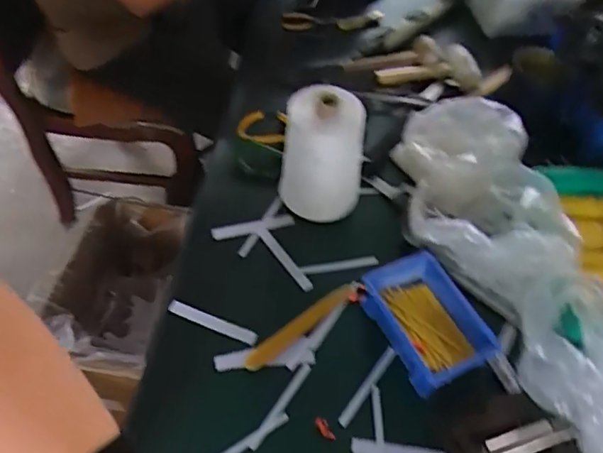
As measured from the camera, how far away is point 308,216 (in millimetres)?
774

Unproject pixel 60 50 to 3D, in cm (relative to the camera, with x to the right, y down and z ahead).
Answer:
(-51.5, -37.7, 118.1)

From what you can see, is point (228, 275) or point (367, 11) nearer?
point (228, 275)

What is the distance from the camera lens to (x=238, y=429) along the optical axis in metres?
0.583

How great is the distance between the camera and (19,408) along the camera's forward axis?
29.8 cm

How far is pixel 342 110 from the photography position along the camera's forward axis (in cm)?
63.0

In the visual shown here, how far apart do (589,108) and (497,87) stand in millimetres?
158

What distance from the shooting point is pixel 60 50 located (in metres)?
1.185

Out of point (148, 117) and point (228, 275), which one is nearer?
point (228, 275)

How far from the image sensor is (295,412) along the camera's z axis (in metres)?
0.602

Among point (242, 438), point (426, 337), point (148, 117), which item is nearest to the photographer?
point (242, 438)

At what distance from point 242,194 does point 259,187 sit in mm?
30

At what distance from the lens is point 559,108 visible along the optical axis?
0.803 meters

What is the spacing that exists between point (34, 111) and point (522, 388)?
1194 mm

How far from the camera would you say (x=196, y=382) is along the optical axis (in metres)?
0.615

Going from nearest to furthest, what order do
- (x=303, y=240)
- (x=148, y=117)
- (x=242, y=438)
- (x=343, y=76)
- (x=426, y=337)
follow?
(x=242, y=438), (x=426, y=337), (x=303, y=240), (x=343, y=76), (x=148, y=117)

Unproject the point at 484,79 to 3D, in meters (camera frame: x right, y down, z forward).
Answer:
(0.292, -0.235, 0.881)

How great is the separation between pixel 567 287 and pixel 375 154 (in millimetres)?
345

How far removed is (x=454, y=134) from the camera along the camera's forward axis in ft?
2.612

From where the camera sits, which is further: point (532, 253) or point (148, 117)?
point (148, 117)

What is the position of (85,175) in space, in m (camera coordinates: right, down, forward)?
(-0.569, -0.134, 1.453)

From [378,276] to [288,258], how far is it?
0.126 metres

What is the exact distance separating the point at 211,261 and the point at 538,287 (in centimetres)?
38.7
